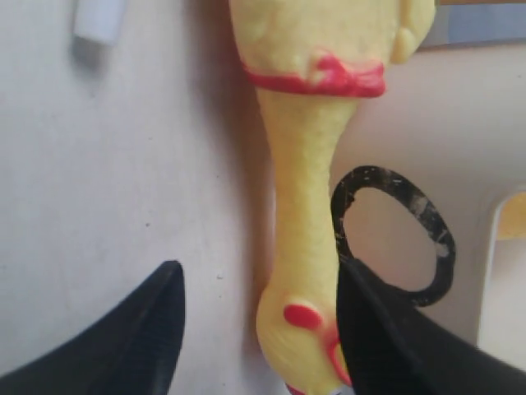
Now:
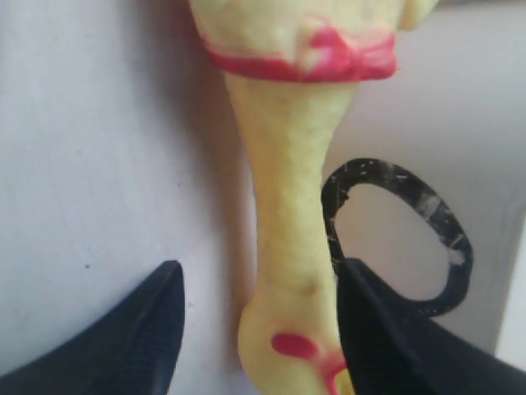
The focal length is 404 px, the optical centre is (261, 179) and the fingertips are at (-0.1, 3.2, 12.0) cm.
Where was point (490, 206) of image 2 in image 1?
[467, 205]
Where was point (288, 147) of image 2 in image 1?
[302, 146]
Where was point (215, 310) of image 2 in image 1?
[239, 285]
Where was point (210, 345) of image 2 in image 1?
[233, 317]
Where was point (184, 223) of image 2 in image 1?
[218, 206]
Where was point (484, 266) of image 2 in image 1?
[464, 257]
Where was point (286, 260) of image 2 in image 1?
[298, 240]
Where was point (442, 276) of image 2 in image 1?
[431, 267]
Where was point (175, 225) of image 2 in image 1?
[211, 206]
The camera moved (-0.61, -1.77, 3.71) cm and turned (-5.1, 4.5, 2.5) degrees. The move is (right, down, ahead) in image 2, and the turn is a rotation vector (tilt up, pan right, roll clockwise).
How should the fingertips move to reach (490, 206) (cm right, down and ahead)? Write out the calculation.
Same point in image 1: (467, 205)
Lens distortion: small
Corrected for the turn = (467, 205) rotated by (5.1, -4.5, -2.5) degrees = (428, 161)
Parallax in x = 428 - 490 = -62 px
Pixels from centre = 428 - 261 = 167 px
Depth = (focal length * move right - pixels from centre * move ahead) / parallax = (404 * (-0.61) - 167 * 3.71) / (-62) = (-246.44 - 619.57) / (-62) = -866.01 / (-62) = 14.0 cm
Right of the camera: about 7.8 cm
Down from the camera: about 1.0 cm
From the fingertips = (right, down, depth) - fingertips = (7.8, 1.0, 14.0) - (-0.1, 3.2, 12.0) = (7.9, -2.2, 2.0) cm
Would the fingertips close on that exact spot? no
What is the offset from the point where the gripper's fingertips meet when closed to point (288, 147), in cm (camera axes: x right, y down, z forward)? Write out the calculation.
Same point in image 1: (302, 146)
Lens distortion: small
Corrected for the turn = (302, 146) rotated by (5.1, -4.5, -2.5) degrees = (268, 109)
Parallax in y = 109 - 147 = -38 px
Pixels from centre = 109 - 179 = -70 px
Depth = (focal length * move down - pixels from centre * move ahead) / parallax = (404 * (-1.77) - (-70) * 3.71) / (-38) = (-715.08 - (-259.7)) / (-38) = -455.38 / (-38) = 12.0 cm
Right of the camera = (x - centre x) * depth / focal length = (288 - 261) * 12.0 / 404 = 0.8 cm
Down from the camera = (y - centre y) * depth / focal length = (147 - 179) * 12.0 / 404 = -1.0 cm
From the fingertips = (right, down, depth) - fingertips = (0.8, -1.0, 12.0) - (-0.1, 3.2, 12.0) = (0.9, -4.2, 0.0) cm
Would the fingertips close on that exact spot? no
